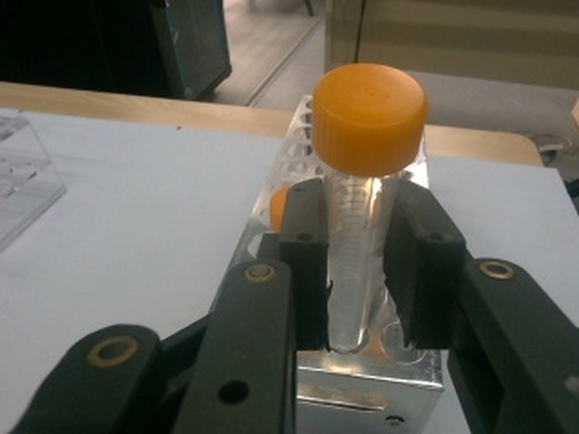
- Teleop here, how wide is the orange cap near 368,103 so I can set the jaws? Report lengths in centimeters. No need to be exact. Just the number.
= 2
- Estimate how far from the lens the orange cap near 368,103 is. Report lengths in centimeters. No need to be exact. Just the number.
= 6
